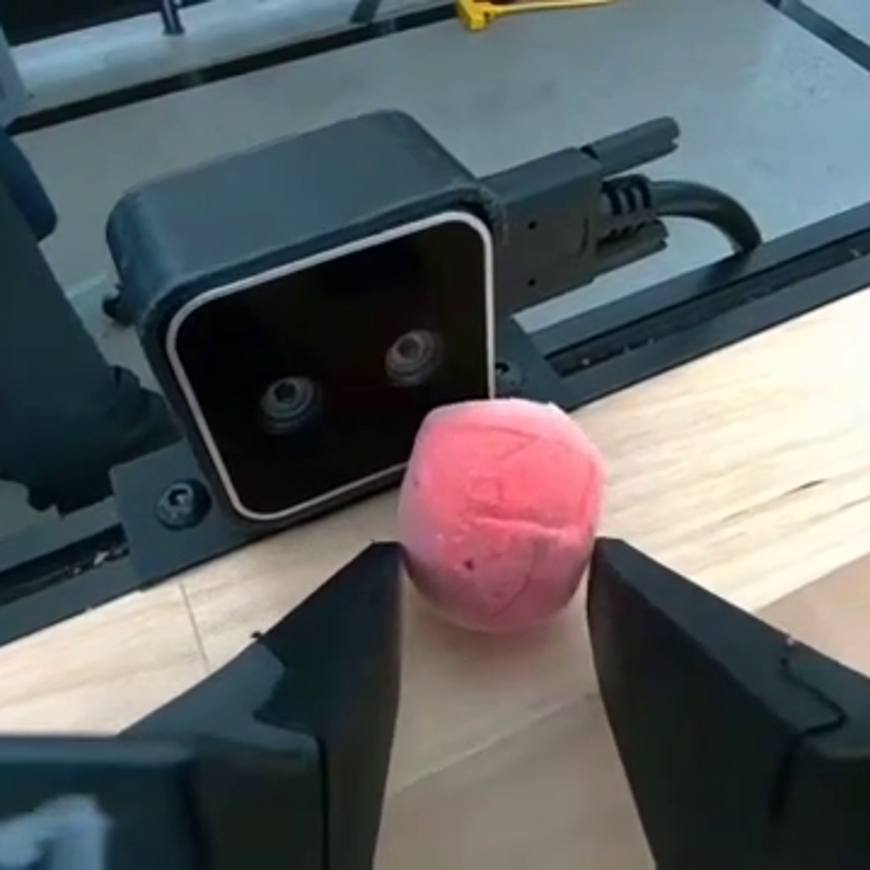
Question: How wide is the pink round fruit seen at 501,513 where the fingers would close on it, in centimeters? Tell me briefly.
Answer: The width across the pink round fruit seen at 501,513 works out to 2.5 centimeters.

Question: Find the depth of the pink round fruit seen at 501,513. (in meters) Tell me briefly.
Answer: Along the camera's viewing axis, the pink round fruit seen at 501,513 is 0.095 meters out.

